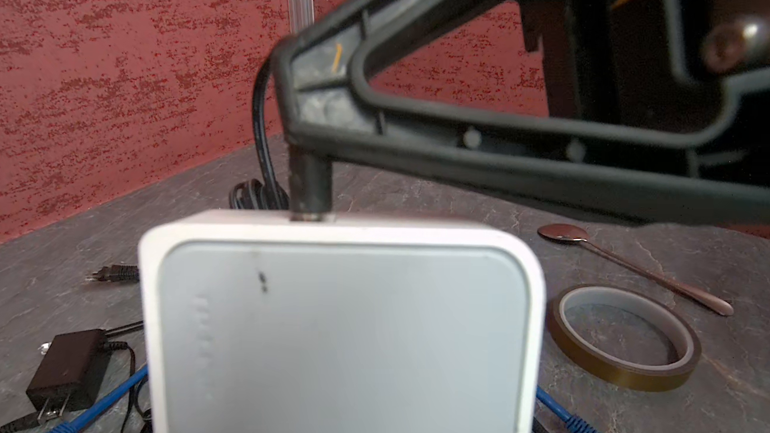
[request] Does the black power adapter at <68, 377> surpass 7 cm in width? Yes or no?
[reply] no
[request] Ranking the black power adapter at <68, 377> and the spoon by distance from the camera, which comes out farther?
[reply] the spoon
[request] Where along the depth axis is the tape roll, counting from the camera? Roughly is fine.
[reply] 26 cm
